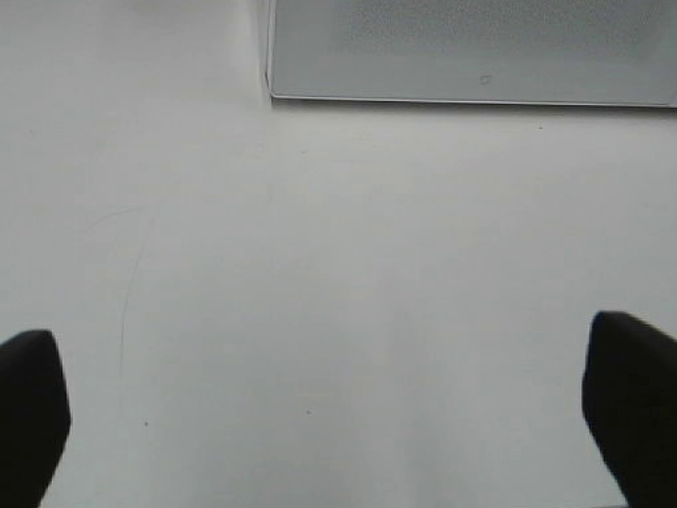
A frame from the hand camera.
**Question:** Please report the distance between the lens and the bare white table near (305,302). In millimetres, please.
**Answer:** 414 mm

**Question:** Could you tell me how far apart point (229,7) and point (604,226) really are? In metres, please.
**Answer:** 0.382 m

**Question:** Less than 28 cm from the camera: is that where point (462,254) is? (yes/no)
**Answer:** No

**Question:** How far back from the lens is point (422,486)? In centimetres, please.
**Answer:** 35.4 cm

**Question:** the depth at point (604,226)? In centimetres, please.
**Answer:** 48.4 cm

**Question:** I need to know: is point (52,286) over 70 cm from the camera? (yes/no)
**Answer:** No

